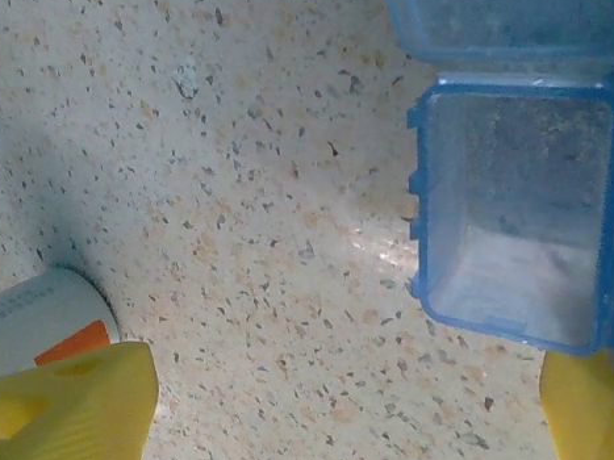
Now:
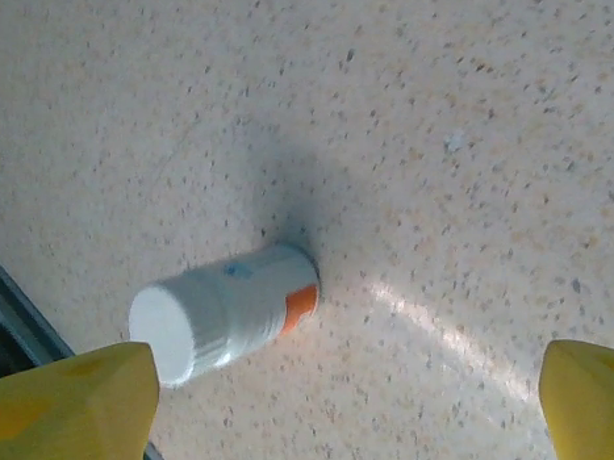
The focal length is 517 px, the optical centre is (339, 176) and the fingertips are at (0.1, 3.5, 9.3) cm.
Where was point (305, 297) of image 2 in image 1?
[82, 345]
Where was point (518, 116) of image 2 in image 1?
[256, 10]
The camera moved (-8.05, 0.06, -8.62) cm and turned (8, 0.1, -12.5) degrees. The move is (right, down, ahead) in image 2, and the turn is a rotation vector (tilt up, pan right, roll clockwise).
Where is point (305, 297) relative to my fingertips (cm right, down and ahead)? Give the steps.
Same point in image 1: (82, 345)
Lens distortion: small
Corrected for the turn = (82, 345) rotated by (-8, -0.1, 12.5) degrees = (28, 364)
Shift in x = 28 - 305 = -277 px
Pixels from centre = 28 - 339 = -311 px
Depth = (focal length * move right - pixels from centre * move ahead) / shift = (517 * (-8.05) - (-311) * (-8.62)) / (-277) = (-4161.85 - 2680.82) / (-277) = -6842.67 / (-277) = 24.7 cm
Right of the camera = (x - centre x) * depth / focal length = (305 - 339) * 24.7 / 517 = -1.6 cm
Down from the camera = (y - centre y) * depth / focal length = (297 - 176) * 24.7 / 517 = 5.8 cm
Offset = (right, down, depth) - fingertips = (-1.6, 5.8, 24.7) - (0.1, 3.5, 9.3) = (-1.7, 2.3, 15.4) cm
Would the fingertips close on that exact spot? no
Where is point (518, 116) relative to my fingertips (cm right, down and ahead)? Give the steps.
Same point in image 1: (256, 10)
Lens distortion: small
Corrected for the turn = (256, 10) rotated by (-8, -0.1, 12.5) degrees = (287, 73)
Shift in x = 287 - 518 = -231 px
Pixels from centre = 287 - 339 = -52 px
Depth = (focal length * move right - pixels from centre * move ahead) / shift = (517 * (-8.05) - (-52) * (-8.62)) / (-231) = (-4161.85 - 448.24) / (-231) = -4610.09 / (-231) = 20.0 cm
Right of the camera = (x - centre x) * depth / focal length = (518 - 339) * 20.0 / 517 = 6.9 cm
Down from the camera = (y - centre y) * depth / focal length = (116 - 176) * 20.0 / 517 = -2.3 cm
Offset = (right, down, depth) - fingertips = (6.9, -2.3, 20.0) - (0.1, 3.5, 9.3) = (6.8, -5.8, 10.7) cm
Would the fingertips close on that exact spot? no
